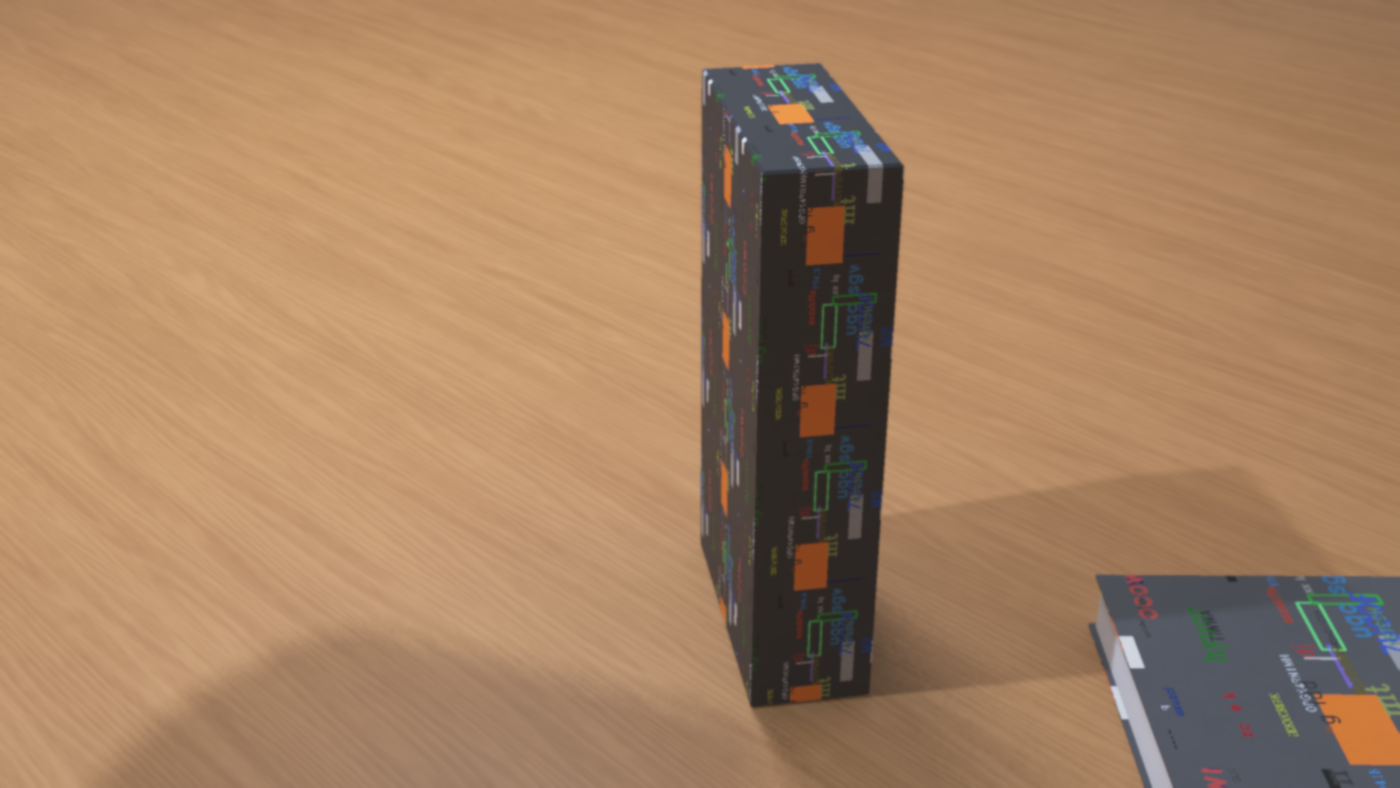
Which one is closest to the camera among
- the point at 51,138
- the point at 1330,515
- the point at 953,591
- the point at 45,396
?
the point at 953,591

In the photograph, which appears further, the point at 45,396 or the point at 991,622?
the point at 45,396

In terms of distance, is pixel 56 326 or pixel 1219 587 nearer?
pixel 1219 587

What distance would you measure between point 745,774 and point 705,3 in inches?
33.88

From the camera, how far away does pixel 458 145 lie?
93.1cm

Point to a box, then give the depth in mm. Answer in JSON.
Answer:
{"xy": [795, 373], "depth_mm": 430}

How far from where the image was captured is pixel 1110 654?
500mm

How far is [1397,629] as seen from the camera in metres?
0.49

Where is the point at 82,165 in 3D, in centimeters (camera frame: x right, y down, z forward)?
(-35.1, -13.0, 90.0)

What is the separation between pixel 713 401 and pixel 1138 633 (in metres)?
0.15

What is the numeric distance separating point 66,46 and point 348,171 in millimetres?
349

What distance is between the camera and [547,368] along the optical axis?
682 mm

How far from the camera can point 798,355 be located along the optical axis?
0.43 metres

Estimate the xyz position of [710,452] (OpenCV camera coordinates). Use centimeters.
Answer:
(0.3, 1.9, 52.2)

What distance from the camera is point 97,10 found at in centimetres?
119.3

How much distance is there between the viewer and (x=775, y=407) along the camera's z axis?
43.4 cm

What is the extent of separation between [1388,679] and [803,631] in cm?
17.2

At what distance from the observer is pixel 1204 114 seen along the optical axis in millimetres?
983
